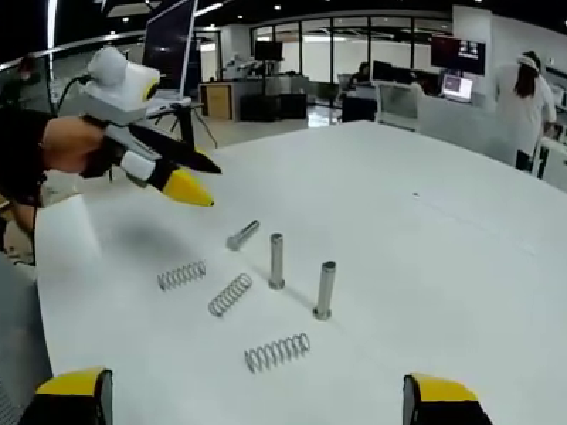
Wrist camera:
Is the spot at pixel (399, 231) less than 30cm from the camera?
no
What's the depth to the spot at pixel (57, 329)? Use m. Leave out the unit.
0.227
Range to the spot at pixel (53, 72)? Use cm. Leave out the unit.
403.8
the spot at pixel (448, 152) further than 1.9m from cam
no
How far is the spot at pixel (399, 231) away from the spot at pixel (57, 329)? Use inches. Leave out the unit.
17.4
